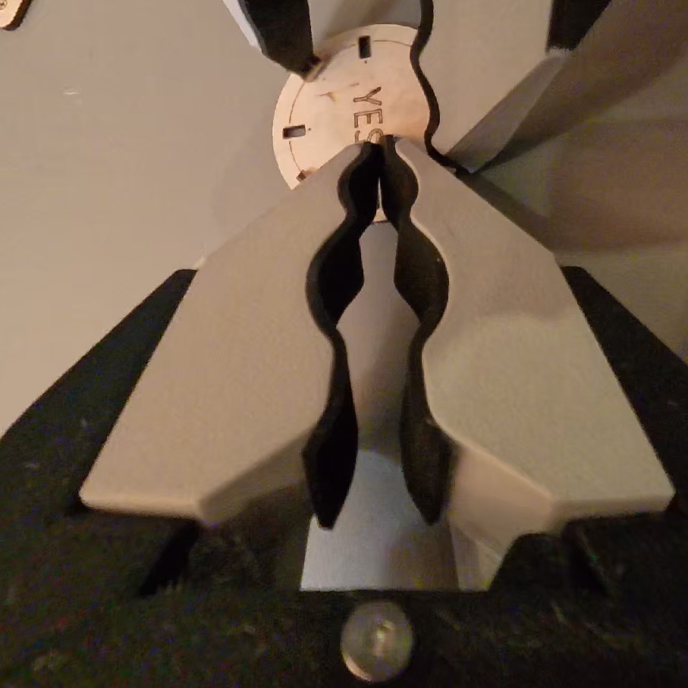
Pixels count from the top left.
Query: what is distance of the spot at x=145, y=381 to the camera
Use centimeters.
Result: 8.3
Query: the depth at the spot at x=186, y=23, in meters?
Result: 0.168
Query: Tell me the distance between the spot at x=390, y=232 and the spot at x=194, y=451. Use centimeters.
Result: 8.8
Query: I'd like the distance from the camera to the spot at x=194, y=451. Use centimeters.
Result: 7.5
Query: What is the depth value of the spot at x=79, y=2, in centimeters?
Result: 18.0
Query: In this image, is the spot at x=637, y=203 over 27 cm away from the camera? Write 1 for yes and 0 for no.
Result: 0
